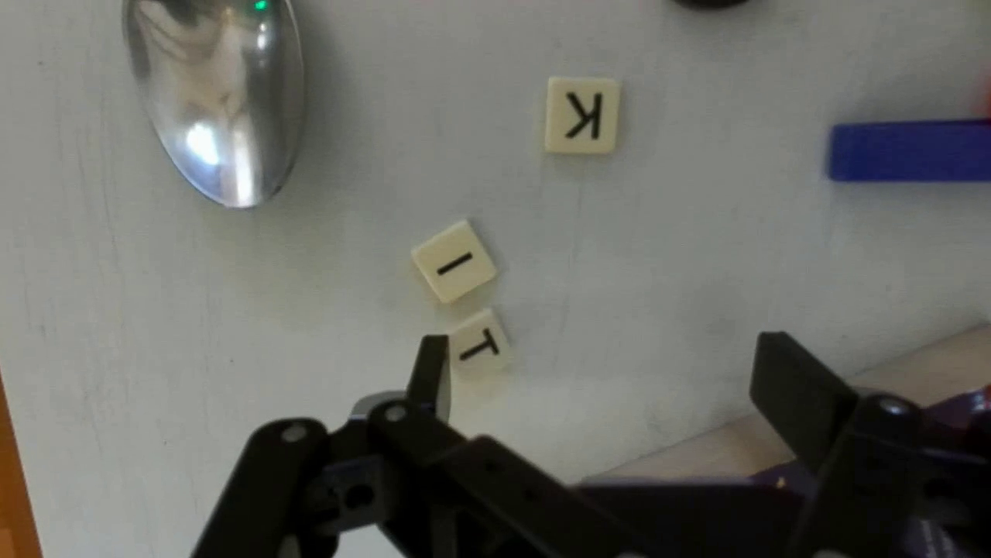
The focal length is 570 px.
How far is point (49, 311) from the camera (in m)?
0.166
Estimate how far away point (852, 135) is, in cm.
14.7
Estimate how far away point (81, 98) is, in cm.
14.5
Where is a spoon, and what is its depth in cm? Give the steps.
Pixel: (221, 92)
Endpoints: (144, 104), (303, 104)
Size in the image = 303 − 144 = 159 px
Real size ≈ 3.5 cm
Depth = focal length × real size ÷ size in the image = 570 × 3.5 ÷ 159 = 12.5 cm
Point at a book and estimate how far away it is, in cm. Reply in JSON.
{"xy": [727, 452], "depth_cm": 17.2}
